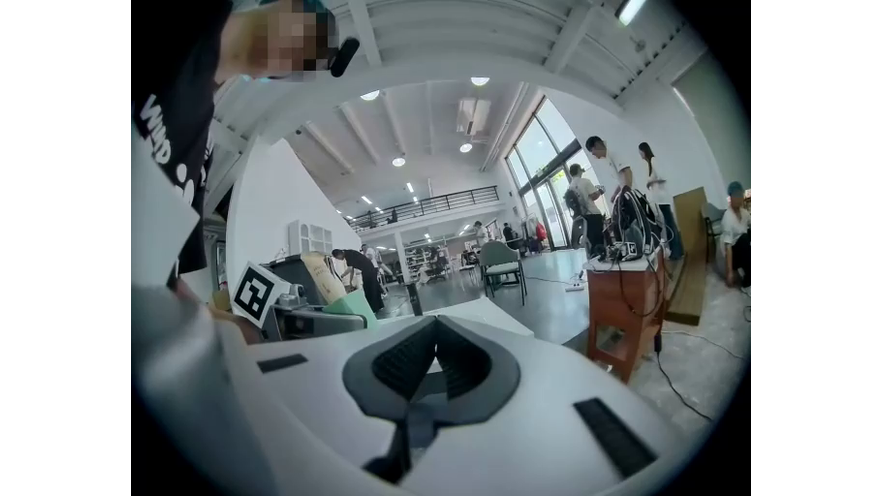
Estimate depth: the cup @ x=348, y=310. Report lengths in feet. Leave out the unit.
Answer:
0.5
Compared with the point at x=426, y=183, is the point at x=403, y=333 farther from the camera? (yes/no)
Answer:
No.
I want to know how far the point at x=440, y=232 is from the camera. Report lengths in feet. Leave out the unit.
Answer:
22.2
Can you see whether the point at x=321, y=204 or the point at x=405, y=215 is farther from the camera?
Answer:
point at x=405, y=215
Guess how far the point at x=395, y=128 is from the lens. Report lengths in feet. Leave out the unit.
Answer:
14.7
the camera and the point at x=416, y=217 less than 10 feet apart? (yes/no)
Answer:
No.
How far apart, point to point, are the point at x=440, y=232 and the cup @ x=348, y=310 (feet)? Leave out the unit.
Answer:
21.8
